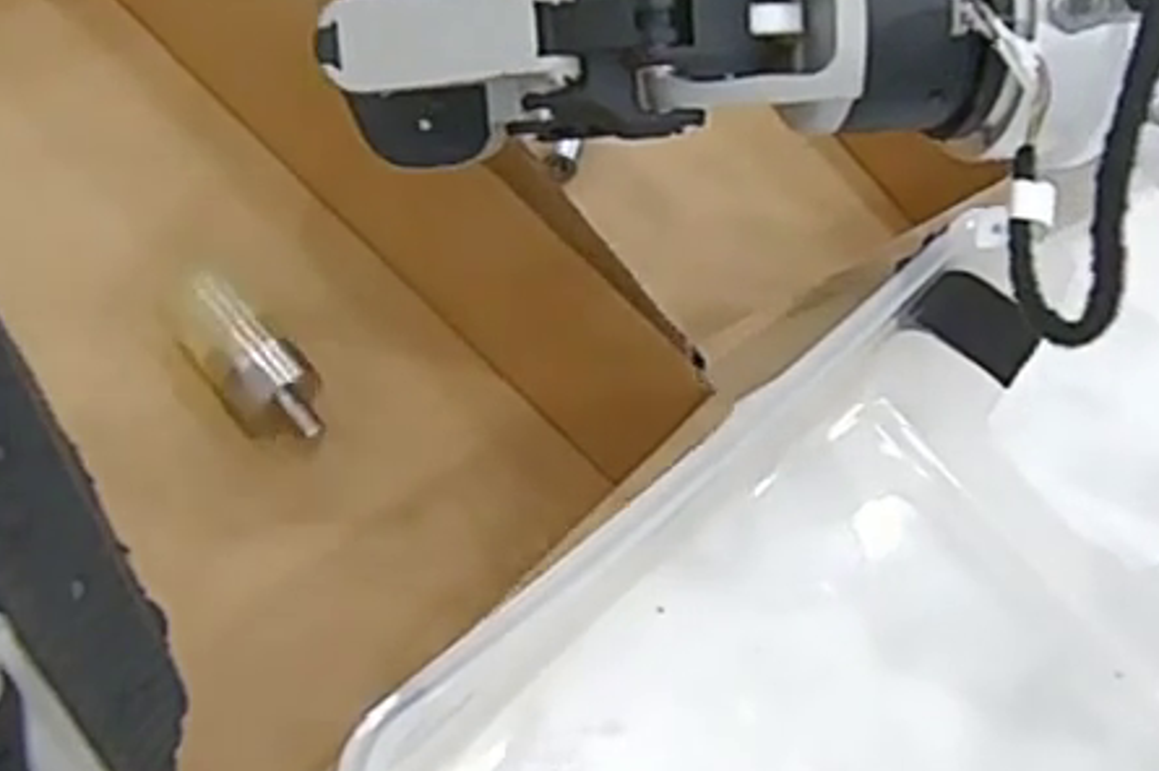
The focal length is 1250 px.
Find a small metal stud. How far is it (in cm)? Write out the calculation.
Position in the image: (240, 347)
Edges: (188, 279), (310, 441)
Size in pixels = √((310 − 188)² + (441 − 279)²) = 203 px
True size ≈ 6.4 cm
Depth = focal length × true size ÷ size in pixels = 1250 × 6.4 ÷ 203 = 39.4 cm
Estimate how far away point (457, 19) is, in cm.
26.2
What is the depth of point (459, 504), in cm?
37.9
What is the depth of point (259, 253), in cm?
40.0
